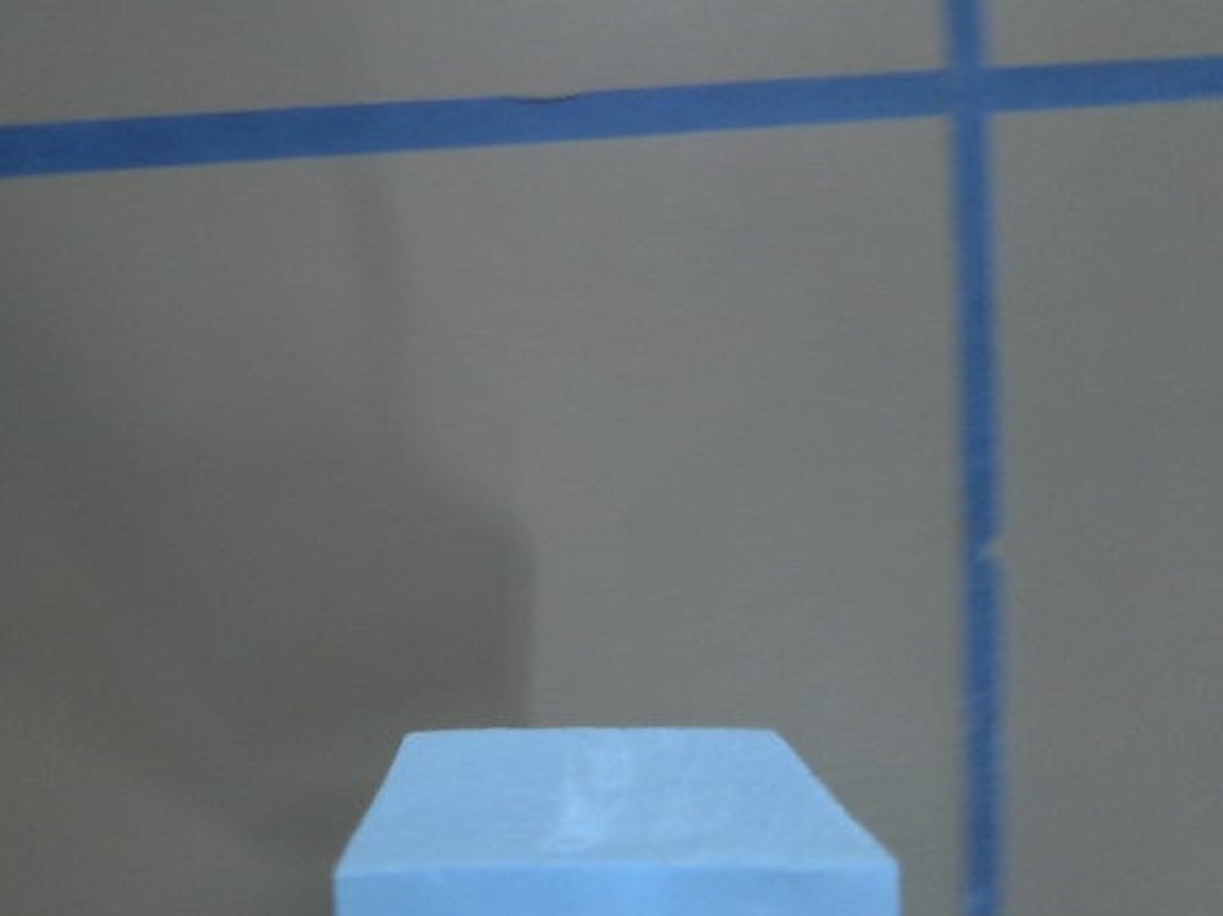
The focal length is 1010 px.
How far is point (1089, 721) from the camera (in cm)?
24.7
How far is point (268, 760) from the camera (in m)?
0.216
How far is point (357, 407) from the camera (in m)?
0.213
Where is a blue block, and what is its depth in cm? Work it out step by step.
Position in the image: (582, 860)
Edge pixels: (342, 860), (893, 860)
Size in pixels = 893 - 342 = 551 px
True size ≈ 6.8 cm
Distance from the camera = focal length × true size / size in pixels = 1010 × 6.8 / 551 = 12.5 cm
